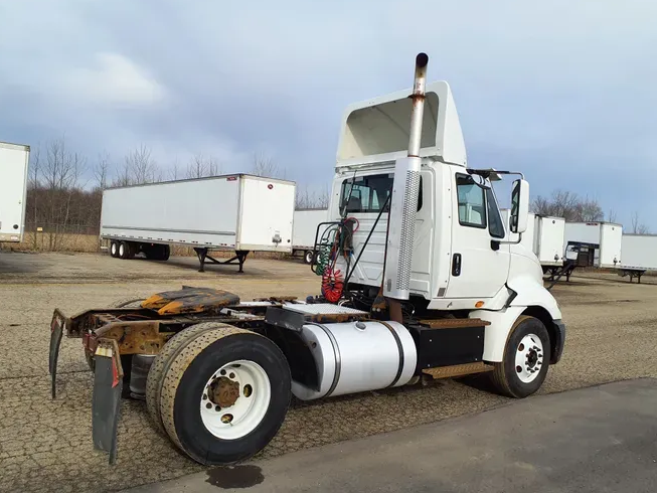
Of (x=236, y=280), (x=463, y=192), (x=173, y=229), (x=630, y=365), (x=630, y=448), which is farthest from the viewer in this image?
(x=173, y=229)

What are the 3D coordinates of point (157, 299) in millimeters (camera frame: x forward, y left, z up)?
(4779, 1536, -474)

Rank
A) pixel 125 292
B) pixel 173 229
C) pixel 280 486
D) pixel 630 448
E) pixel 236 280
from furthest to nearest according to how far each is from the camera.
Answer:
pixel 173 229, pixel 236 280, pixel 125 292, pixel 630 448, pixel 280 486

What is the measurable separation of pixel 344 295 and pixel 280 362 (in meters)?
2.30

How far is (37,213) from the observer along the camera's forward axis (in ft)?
150

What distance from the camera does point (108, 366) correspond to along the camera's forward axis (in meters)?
3.54

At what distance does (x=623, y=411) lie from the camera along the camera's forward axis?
5897mm

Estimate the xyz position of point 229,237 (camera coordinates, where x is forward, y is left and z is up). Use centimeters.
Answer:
(2127, 394, 34)

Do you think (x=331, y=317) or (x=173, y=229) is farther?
(x=173, y=229)

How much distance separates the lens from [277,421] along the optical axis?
4148 millimetres

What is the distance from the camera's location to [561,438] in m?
4.91

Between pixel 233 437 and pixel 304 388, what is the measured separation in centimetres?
89

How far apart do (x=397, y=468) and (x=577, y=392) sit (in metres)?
3.65

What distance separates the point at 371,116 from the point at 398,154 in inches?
33.1

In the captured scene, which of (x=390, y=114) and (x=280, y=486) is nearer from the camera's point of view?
(x=280, y=486)

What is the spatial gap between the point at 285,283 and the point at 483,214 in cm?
1532

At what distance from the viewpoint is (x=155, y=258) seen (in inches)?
1238

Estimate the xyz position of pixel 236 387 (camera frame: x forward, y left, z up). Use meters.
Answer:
(4.07, 0.70, -1.08)

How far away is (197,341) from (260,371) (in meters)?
0.56

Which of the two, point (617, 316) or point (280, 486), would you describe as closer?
point (280, 486)

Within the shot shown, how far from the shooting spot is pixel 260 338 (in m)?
4.08

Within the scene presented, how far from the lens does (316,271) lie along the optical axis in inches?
262

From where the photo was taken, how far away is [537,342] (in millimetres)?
6428
